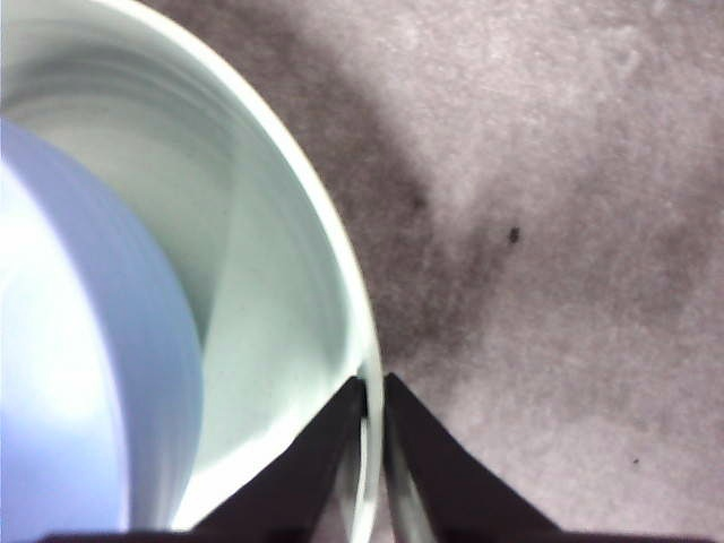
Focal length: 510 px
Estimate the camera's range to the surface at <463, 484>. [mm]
Its depth is about 75 millimetres.
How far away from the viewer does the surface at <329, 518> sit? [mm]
Somewhere near 79 millimetres.
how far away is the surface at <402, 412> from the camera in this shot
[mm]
100 millimetres from the camera.
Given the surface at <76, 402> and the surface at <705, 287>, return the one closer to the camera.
It looks like the surface at <705, 287> is nearer.
